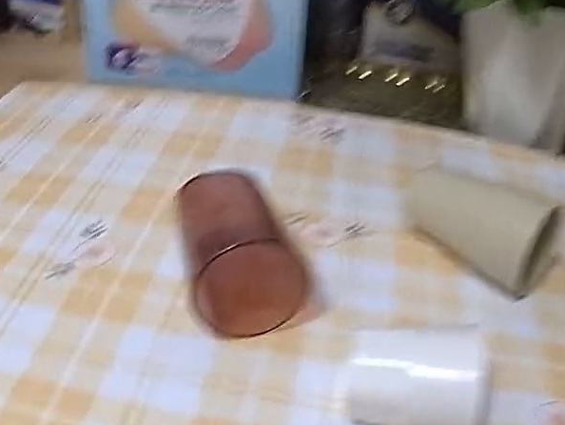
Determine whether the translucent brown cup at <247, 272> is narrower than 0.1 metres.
Yep
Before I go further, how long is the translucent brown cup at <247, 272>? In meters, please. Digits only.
0.106
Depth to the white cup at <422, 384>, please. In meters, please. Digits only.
0.268
